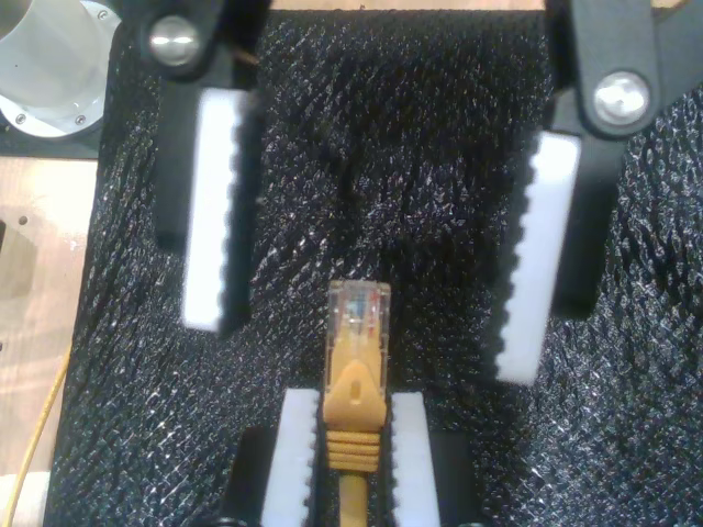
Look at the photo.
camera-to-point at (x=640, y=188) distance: 16 inches.
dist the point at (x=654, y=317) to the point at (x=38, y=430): 16 inches.
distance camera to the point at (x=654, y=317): 15 inches.
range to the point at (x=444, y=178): 17 inches.
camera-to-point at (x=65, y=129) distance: 22 inches.
